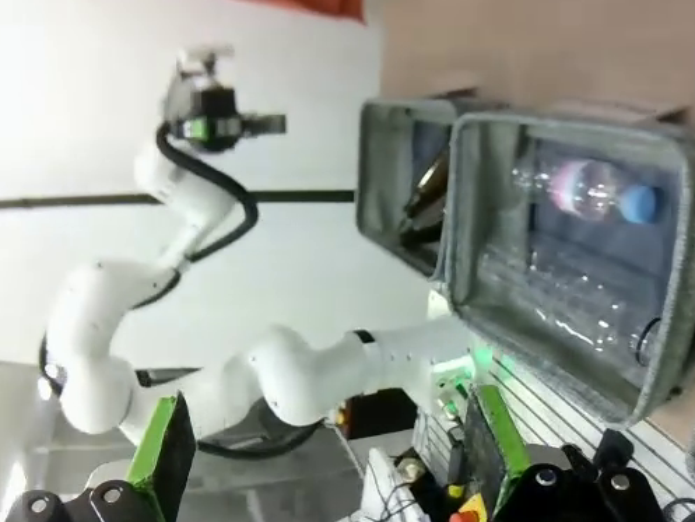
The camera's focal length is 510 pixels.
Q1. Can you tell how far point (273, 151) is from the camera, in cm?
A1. 123.8

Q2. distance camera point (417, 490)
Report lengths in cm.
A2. 106.0

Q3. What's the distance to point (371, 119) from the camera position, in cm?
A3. 79.6

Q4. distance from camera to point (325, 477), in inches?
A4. 132.1

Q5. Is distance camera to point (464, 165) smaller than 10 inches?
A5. nope

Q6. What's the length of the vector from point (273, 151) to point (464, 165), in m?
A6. 0.804

